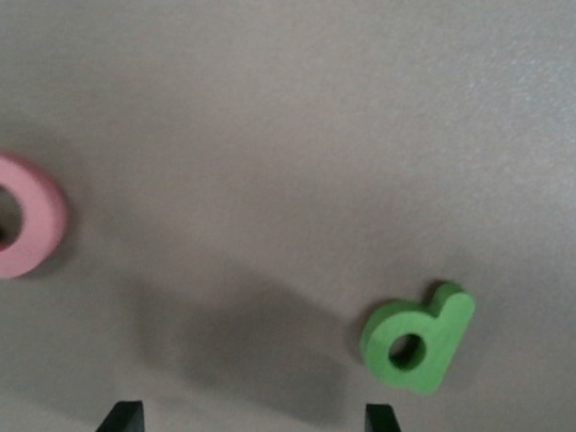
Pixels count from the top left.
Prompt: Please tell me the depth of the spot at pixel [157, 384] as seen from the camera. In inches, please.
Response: Close to 6.4 in.

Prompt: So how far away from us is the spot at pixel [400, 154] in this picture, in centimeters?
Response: I'd estimate 14.7 cm.

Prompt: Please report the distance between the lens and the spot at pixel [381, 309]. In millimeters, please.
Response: Somewhere near 158 mm.

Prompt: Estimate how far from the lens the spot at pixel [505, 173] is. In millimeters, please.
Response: The spot at pixel [505, 173] sits about 149 mm away.

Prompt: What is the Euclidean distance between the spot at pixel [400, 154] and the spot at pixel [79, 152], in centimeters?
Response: My estimate is 8.3 cm.

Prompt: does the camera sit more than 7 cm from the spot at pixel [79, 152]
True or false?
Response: True.

